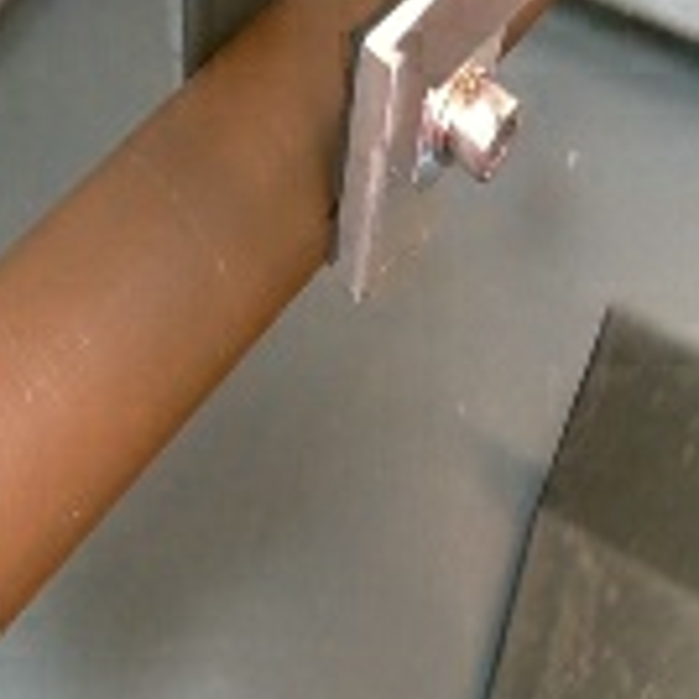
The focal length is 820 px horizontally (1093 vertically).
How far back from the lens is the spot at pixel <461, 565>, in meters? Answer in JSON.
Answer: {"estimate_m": 0.208}
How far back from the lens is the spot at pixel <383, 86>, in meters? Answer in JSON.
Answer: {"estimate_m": 0.118}
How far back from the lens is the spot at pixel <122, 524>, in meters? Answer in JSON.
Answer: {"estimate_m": 0.201}
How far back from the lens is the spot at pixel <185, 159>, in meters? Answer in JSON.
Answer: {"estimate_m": 0.136}
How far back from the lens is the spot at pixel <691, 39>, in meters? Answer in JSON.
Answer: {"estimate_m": 0.290}
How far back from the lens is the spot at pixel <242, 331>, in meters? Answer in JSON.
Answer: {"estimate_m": 0.138}
